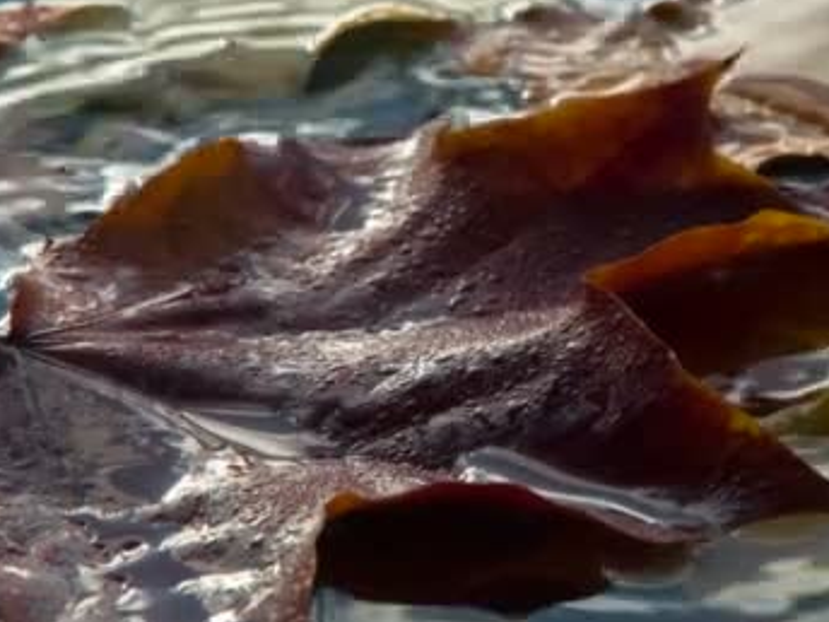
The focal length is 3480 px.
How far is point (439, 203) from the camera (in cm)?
50.0
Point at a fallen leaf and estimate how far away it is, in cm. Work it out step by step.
Pixel: (374, 42)
Opposite edges: (309, 66), (449, 15)
Size in the image = sqrt((449 - 309)^2 + (66 - 15)^2) = 149 px
Actual size: about 2.5 cm
Distance from the camera = focal length * actual size / size in the image = 3480 * 2.5 / 149 = 58.4 cm
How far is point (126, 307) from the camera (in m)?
0.480
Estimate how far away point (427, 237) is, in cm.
49.4
